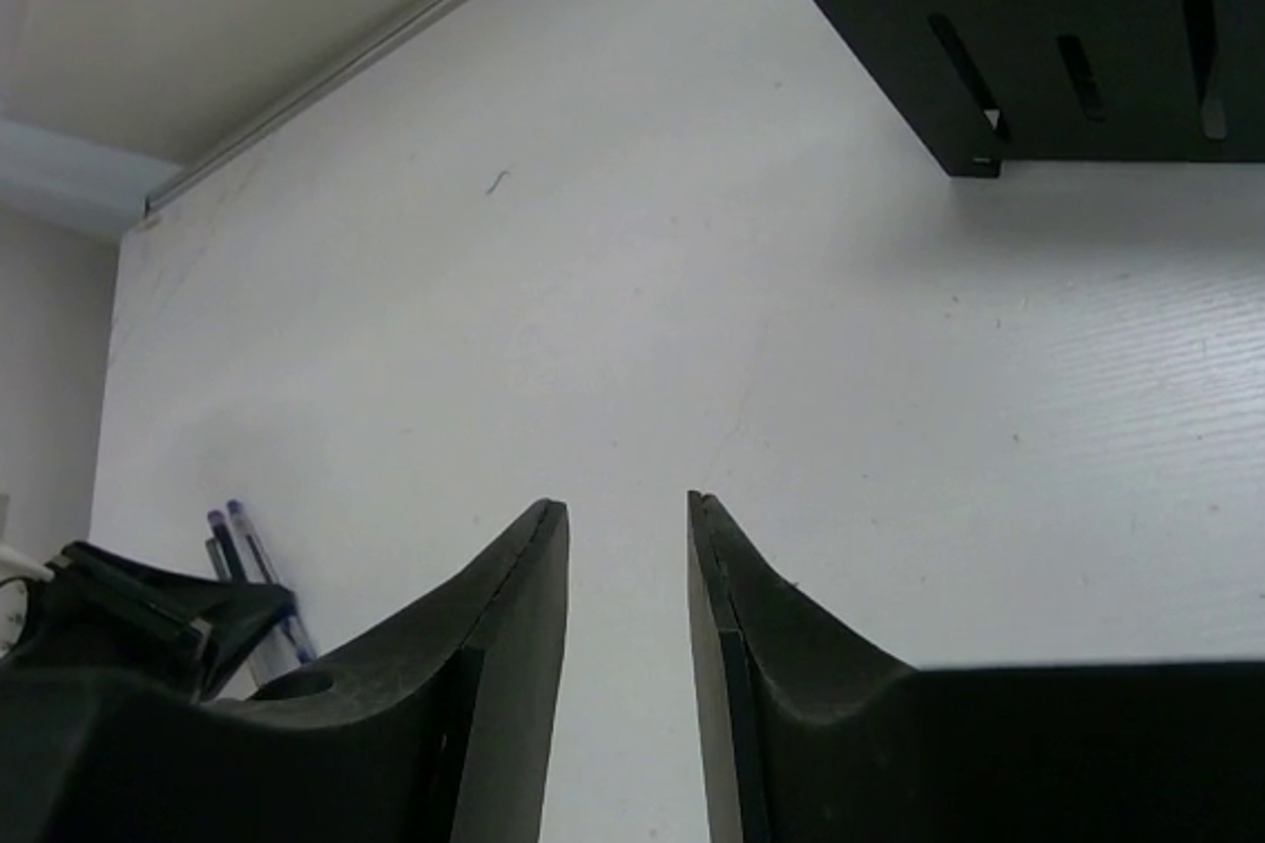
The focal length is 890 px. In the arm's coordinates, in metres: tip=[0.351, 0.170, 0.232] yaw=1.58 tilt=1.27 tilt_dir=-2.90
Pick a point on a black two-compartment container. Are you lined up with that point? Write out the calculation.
Black two-compartment container: at (1181, 21)
Going straight down, the gripper lands at: (990, 602)
Error right in the image ~ 0.093 m
Error up in the image ~ 0.124 m
Image right, in the arm's axes = (cos(yaw), sin(yaw)) = (cos(1.58), sin(1.58)) = (-0.009, 1.000)
Image up, in the arm's axes = (-sin(yaw), cos(yaw)) = (-1.000, -0.009)
Move = error right * image right + error up * image up = 0.093 * (-0.009, 1.000) + 0.124 * (-1.000, -0.009) = (-0.125, 0.092) m
Target = tip + move = (0.351, 0.170) + (-0.125, 0.092) = (0.226, 0.262) m
Length of the move = sqrt((-0.125)**2 + 0.092**2) = 0.155 m
Lined up (within 0.02 m)? 0.155 >= 0.02, so no
